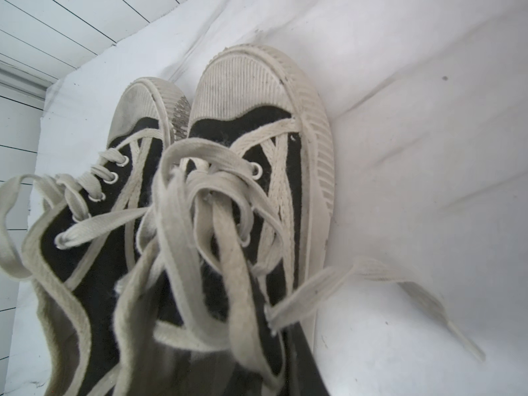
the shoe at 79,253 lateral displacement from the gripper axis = left by 11 cm
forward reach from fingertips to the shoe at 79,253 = 3 cm
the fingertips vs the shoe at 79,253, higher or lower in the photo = lower
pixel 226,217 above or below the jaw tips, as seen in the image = above
